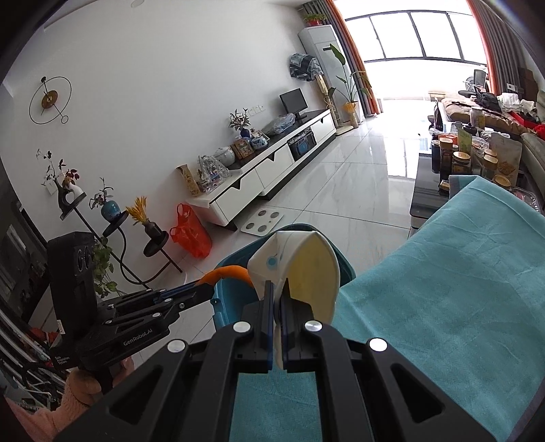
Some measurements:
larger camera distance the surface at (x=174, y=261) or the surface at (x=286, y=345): The surface at (x=174, y=261)
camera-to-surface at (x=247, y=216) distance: 1.8 m
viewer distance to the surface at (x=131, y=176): 1.3 m
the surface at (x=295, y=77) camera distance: 2.2 m
